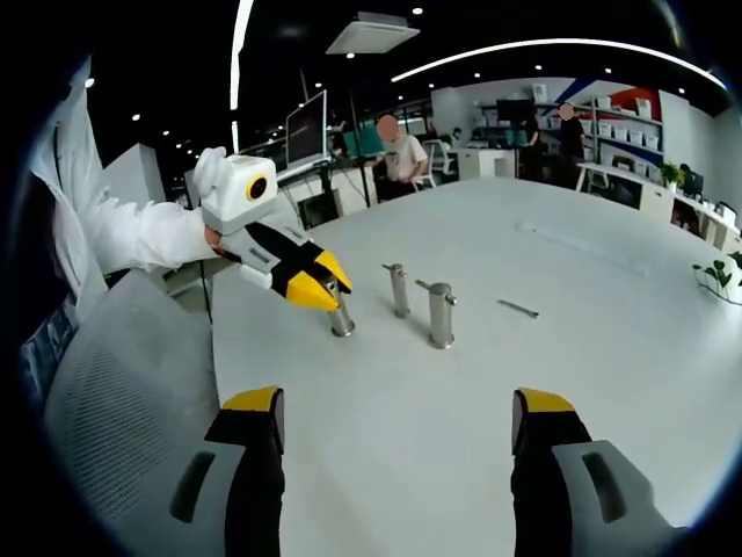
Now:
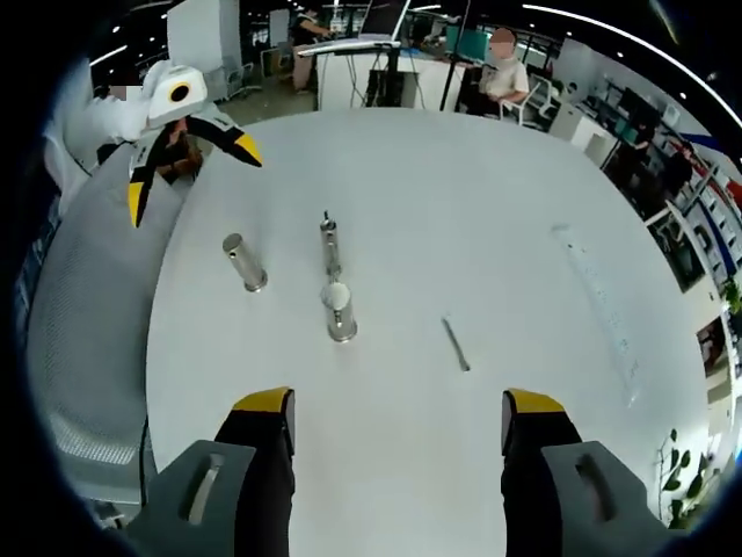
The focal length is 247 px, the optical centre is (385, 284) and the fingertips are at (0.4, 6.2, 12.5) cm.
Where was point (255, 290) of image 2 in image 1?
[346, 334]
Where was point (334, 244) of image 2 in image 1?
[403, 279]
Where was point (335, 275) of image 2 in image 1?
[407, 313]
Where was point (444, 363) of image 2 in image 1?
[519, 320]
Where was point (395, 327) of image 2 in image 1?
[475, 320]
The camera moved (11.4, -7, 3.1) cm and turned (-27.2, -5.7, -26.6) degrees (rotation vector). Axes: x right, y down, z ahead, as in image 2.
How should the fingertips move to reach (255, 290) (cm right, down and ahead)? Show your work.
Match in image 1: (346, 334)
Lens distortion: too large to triangulate
Depth by eye ≈ 22.0 cm
Right of the camera ≈ -12.8 cm
Down from the camera ≈ 0.6 cm
Offset = (right, down, depth) - fingertips = (-12.8, 0.6, 22.0) - (0.4, 6.2, 12.5) = (-13.2, -5.6, 9.5) cm
If I closed now, would that point be between the fingertips? no
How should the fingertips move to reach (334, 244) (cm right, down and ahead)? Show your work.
Match in image 1: (403, 279)
Lens distortion: small
Without the rotation = (403, 279) rotated by (27.2, 5.7, 26.6) degrees = (461, 171)
Disparity in x = 461 - 334 = 127 px
Pixels from centre = 461 - 385 = 76 px
Depth = (focal length × move right - pixels from centre × move ahead) / disparity = (247 × 11.4 - 76 × 3.1) / 127 = (2815.8 - 235.6) / 127 = 2580.2 / 127 = 20.3 cm
Right of the camera ≈ -4.3 cm
Down from the camera ≈ -3.4 cm
Offset = (right, down, depth) - fingertips = (-4.3, -3.4, 20.3) - (0.4, 6.2, 12.5) = (-4.7, -9.6, 7.8) cm
If I closed now, would that point be between the fingertips? no
